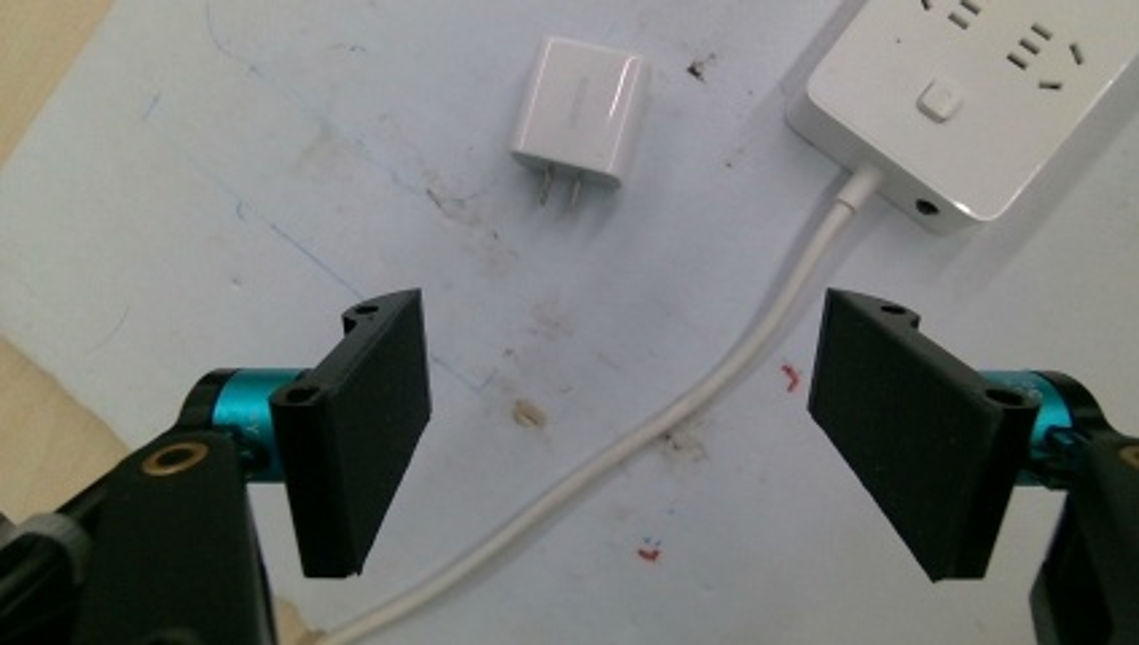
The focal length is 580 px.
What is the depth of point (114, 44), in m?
0.28
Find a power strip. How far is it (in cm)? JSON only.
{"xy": [995, 92], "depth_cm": 20.8}
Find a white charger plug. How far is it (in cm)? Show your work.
Pixel: (581, 111)
Edges: (522, 113), (635, 138)
Span in the image = √((635 - 522)² + (138 - 113)²) = 116 px
Actual span ≈ 4.5 cm
Depth = focal length × actual span / span in the image = 580 × 4.5 / 116 = 22.5 cm
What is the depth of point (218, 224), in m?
0.27
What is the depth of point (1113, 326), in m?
0.23
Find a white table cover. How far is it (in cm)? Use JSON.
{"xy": [240, 162], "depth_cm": 27.1}
